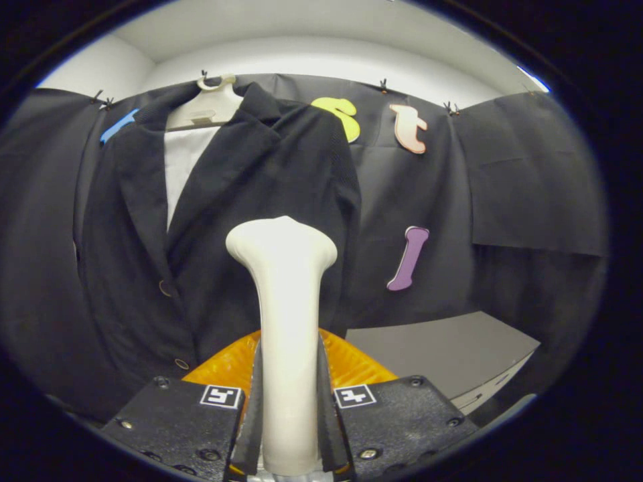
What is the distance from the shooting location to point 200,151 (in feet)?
0.687

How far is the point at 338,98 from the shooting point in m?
0.713

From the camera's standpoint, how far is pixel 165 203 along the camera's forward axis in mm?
193

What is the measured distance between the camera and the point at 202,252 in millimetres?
205

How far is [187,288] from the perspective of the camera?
19.7 cm

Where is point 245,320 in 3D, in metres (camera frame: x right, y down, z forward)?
(-0.082, 0.102, 0.214)

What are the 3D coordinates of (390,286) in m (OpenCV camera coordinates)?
(0.279, 0.205, 0.810)

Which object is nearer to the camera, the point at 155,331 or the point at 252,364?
the point at 252,364

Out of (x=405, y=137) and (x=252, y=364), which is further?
(x=405, y=137)

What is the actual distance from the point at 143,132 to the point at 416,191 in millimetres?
870

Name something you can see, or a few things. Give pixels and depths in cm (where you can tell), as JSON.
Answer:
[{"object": "hanging jacket", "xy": [234, 221]}, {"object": "garment steamer", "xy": [282, 321], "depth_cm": 11.4}]

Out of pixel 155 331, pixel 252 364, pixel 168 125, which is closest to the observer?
pixel 252 364

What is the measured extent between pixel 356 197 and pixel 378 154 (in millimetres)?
605

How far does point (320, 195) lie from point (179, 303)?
0.701ft

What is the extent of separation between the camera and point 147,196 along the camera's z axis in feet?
0.597

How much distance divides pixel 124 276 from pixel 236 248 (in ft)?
0.568

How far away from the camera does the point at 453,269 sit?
84.0 centimetres

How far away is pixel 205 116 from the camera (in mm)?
221
